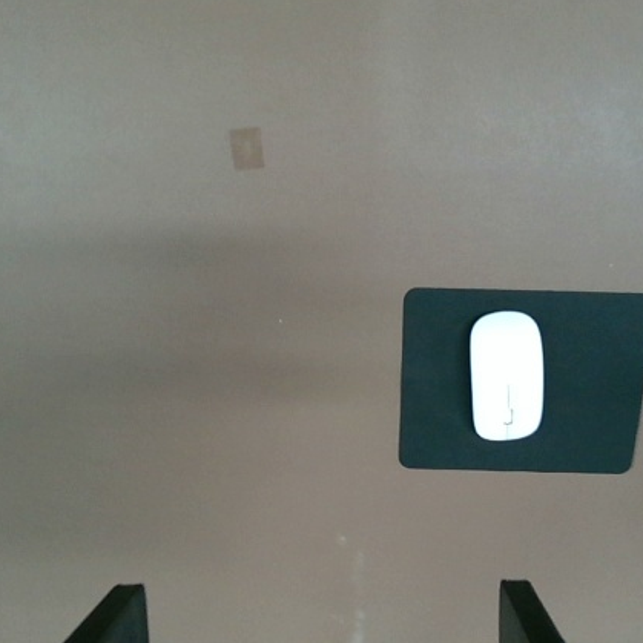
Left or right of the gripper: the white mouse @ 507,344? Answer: Right
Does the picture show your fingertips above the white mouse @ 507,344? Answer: No
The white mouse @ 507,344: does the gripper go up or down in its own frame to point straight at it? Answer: Up
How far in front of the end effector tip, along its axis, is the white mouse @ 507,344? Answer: Approx. 320 millimetres
